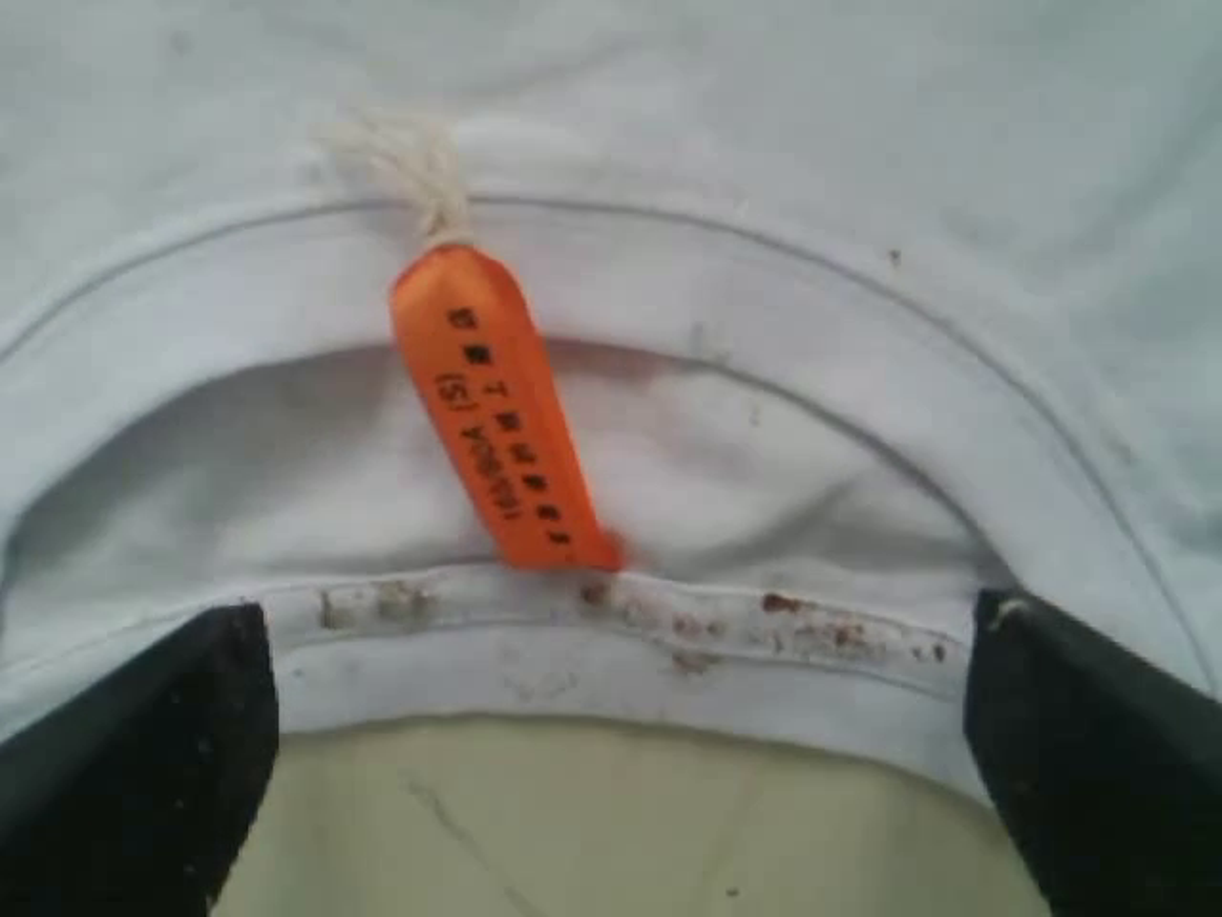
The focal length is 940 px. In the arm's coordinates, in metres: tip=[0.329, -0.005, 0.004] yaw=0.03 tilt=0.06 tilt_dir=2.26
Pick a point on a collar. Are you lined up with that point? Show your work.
Collar: pixel (631, 660)
Where the gripper would land: (623, 581)
Offset right in the picture ≈ 0.002 m
Offset up in the picture ≈ -0.014 m
Picture right, in the arm's axes = (cos(yaw), sin(yaw)) = (cos(0.03), sin(0.03)) = (1.000, 0.030)
Picture up, in the arm's axes = (-sin(yaw), cos(yaw)) = (-0.030, 1.000)
Move = offset right × picture right + offset up × picture up = 0.002 × (1.000, 0.030) + (-0.014) × (-0.030, 1.000) = (0.002, -0.014) m
New position = tip + move = (0.329, -0.005) + (0.002, -0.014) = (0.331, -0.019) m
Length of the move = √(0.002² + (-0.014)²) = 0.014 m
Lined up (within 0.02 m)? 0.014 < 0.02, so yes
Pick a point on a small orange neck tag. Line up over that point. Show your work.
Small orange neck tag: pixel (487, 409)
Where the gripper would land: (623, 581)
Offset right in the picture ≈ -0.017 m
Offset up in the picture ≈ 0.032 m
Picture right, in the arm's axes = (cos(yaw), sin(yaw)) = (cos(0.03), sin(0.03)) = (1.000, 0.030)
Picture up, in the arm's axes = (-sin(yaw), cos(yaw)) = (-0.030, 1.000)
Move = offset right × picture right + offset up × picture up = -0.017 × (1.000, 0.030) + 0.032 × (-0.030, 1.000) = (-0.018, 0.031) m
New position = tip + move = (0.329, -0.005) + (-0.018, 0.031) = (0.311, 0.026) m
Length of the move = √((-0.018)² + 0.031²) = 0.036 m
Lined up before moving (within 0.02 m)? 0.036 ≥ 0.02, so no
